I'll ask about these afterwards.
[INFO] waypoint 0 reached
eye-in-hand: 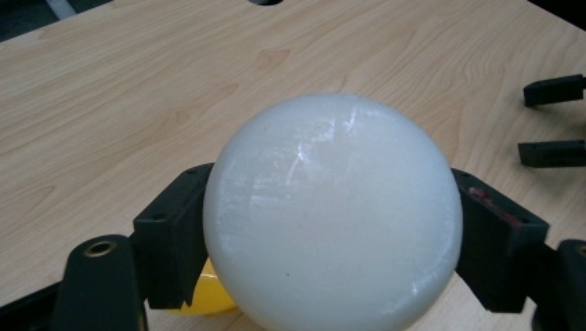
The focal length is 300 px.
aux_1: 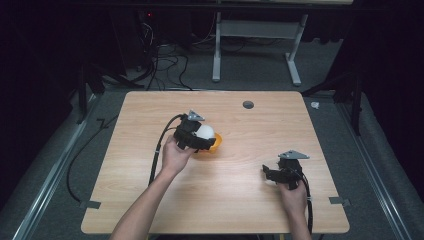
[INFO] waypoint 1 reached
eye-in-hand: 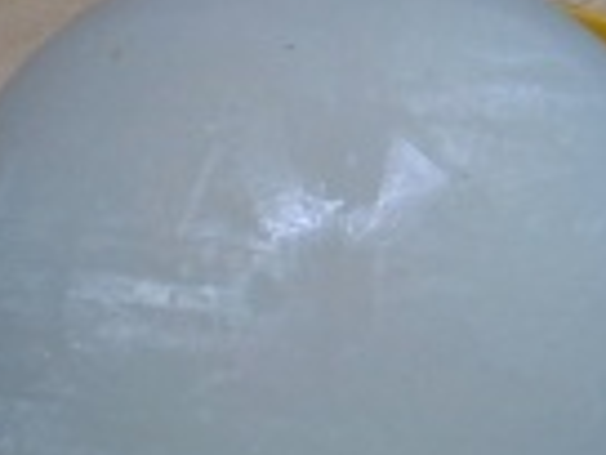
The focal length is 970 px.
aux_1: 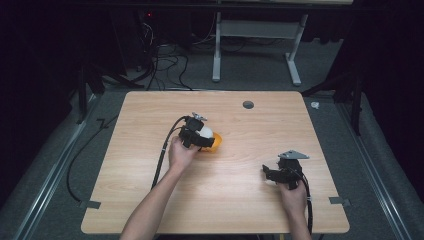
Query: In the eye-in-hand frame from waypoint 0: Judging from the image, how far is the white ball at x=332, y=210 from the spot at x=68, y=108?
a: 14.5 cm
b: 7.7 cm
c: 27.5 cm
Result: c
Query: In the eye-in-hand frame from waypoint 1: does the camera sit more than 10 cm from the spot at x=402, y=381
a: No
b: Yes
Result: a
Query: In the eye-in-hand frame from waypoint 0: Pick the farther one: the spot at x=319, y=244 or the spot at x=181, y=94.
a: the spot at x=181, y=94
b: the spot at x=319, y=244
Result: a
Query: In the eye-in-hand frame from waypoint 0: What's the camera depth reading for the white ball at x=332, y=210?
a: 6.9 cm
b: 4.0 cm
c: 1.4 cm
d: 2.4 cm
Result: a
